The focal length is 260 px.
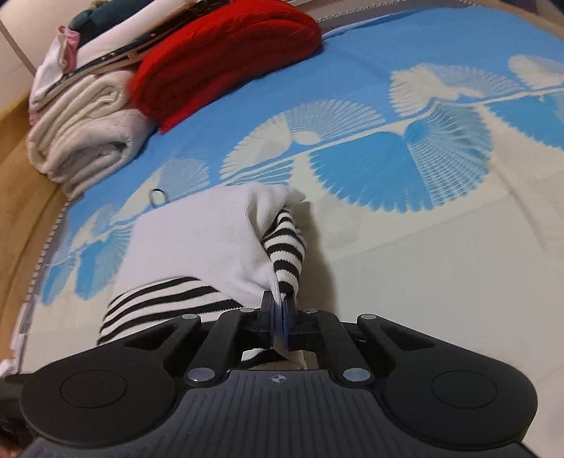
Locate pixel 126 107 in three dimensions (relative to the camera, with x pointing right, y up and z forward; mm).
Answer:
(-514, 432, 697)

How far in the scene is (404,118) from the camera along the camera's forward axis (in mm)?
323

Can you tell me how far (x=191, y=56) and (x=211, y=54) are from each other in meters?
0.053

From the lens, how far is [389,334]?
7.9 cm

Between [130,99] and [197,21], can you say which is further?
[130,99]

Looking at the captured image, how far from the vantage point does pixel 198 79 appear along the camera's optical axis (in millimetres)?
639

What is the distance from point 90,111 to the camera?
0.661 meters

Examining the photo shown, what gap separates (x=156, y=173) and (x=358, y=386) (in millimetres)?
626

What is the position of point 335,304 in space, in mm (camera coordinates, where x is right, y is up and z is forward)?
(49, -60, 226)

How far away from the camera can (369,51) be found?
0.499 meters

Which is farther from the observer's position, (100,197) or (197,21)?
(100,197)

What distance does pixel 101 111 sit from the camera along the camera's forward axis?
2.190ft

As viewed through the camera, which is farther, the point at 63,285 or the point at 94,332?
the point at 63,285

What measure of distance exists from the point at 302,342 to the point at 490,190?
258 millimetres

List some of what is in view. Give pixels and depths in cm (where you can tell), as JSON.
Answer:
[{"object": "folded red knit", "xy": [226, 63], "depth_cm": 61.3}, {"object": "small metal ring", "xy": [158, 196]}, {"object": "folded cream garment", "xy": [85, 137], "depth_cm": 66.9}]

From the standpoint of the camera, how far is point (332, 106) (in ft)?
1.356

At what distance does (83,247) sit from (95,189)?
1.145 feet

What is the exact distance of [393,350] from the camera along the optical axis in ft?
0.212
